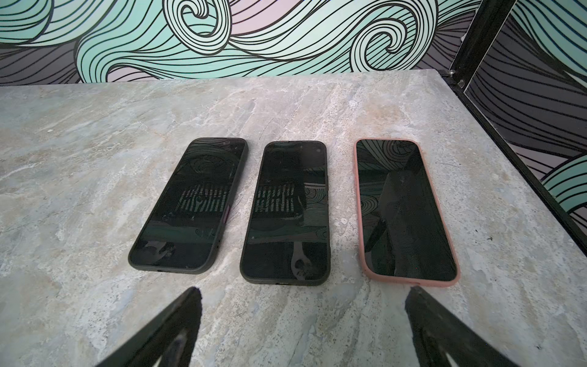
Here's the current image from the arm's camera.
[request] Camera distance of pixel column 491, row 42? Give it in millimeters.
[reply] 340
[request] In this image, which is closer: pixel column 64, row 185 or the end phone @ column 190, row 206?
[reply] end phone @ column 190, row 206
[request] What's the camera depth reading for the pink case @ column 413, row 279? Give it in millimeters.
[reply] 158
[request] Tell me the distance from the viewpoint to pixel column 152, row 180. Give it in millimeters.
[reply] 240
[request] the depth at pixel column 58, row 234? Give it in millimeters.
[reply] 201
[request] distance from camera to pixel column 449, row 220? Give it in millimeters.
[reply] 194
